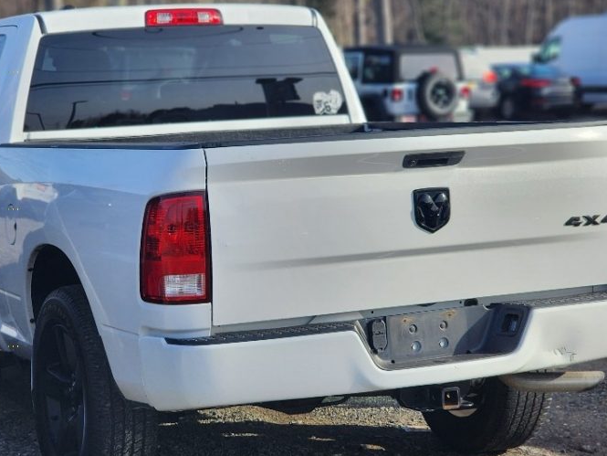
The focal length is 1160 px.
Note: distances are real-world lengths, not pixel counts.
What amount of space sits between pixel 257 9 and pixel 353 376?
108 inches

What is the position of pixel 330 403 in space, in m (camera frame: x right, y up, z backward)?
(0.10, -0.66, -4.42)

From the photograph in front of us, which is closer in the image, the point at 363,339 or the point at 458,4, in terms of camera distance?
the point at 363,339

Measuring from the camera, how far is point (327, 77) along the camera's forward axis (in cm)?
627

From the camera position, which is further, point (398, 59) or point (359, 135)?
point (398, 59)

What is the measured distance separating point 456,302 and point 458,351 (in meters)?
0.18

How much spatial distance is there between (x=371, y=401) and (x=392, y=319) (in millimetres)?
2051

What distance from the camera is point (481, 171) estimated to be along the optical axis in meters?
4.28

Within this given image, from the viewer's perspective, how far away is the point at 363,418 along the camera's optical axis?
587 centimetres

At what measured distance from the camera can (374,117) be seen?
72.2ft

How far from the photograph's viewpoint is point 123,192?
4066 millimetres

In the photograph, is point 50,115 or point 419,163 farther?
point 50,115

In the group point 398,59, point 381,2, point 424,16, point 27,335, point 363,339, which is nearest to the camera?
point 363,339

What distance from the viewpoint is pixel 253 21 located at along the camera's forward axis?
6106mm

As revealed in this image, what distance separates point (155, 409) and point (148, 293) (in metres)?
0.60

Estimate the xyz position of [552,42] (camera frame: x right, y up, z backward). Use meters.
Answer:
(7.23, 5.38, -34.00)

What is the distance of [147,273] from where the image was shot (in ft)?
12.9

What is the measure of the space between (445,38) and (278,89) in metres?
65.1

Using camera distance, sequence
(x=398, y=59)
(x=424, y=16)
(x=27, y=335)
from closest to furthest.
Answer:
(x=27, y=335) → (x=398, y=59) → (x=424, y=16)

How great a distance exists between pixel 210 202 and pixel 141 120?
6.67ft

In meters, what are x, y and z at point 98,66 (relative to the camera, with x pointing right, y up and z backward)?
(-1.01, 0.79, -5.67)

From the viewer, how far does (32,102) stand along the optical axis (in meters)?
5.44

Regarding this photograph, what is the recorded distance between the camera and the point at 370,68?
2228 cm
